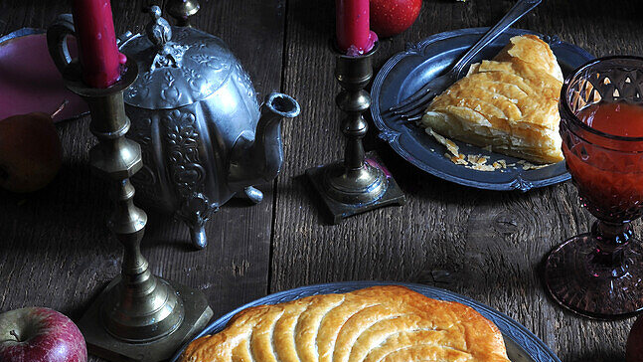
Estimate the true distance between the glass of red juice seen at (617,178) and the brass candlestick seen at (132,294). Approximately 30.4 cm.
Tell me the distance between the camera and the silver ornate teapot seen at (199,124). Looks like 100.8 cm.
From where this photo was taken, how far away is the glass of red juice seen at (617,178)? Somewhere near 96.7 cm.
